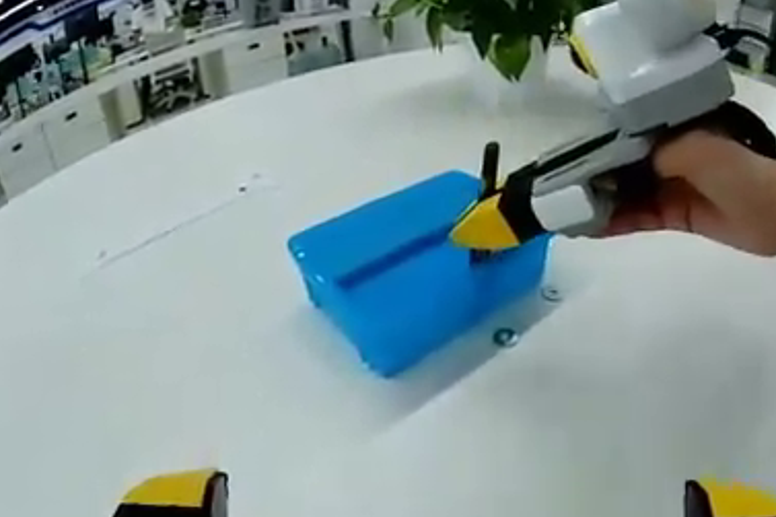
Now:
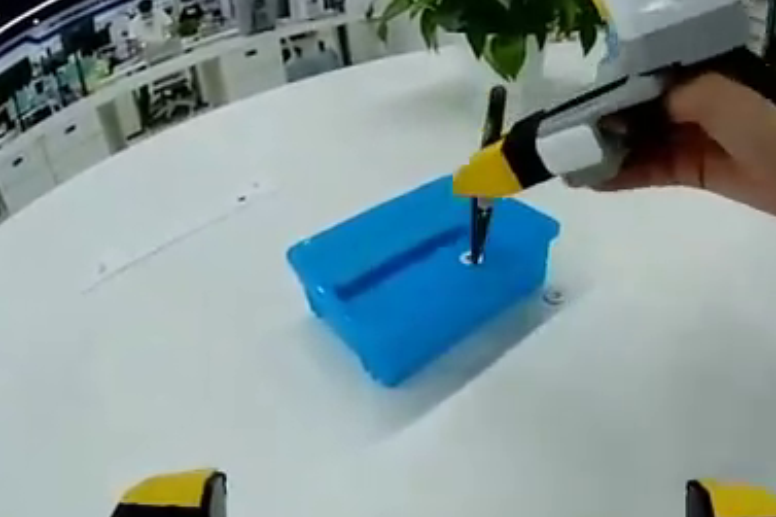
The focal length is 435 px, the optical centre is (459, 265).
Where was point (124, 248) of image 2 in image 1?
[123, 235]
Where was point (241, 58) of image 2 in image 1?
[244, 51]
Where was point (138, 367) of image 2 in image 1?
[135, 354]
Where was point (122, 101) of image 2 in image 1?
[123, 90]
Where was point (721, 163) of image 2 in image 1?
moved
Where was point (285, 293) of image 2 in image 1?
[284, 283]
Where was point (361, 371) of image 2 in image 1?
[359, 362]
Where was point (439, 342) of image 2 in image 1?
[439, 336]
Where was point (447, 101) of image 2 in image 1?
[450, 100]
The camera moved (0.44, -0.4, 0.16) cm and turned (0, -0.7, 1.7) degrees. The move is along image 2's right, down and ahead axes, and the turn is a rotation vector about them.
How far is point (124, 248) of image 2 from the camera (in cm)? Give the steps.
Same point in image 1: (123, 235)
Lens distortion: too large to triangulate
Depth by eye ≈ 41.2 cm
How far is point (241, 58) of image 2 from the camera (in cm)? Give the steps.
Same point in image 1: (244, 51)
Lens distortion: too large to triangulate
Depth by eye ≈ 194.9 cm
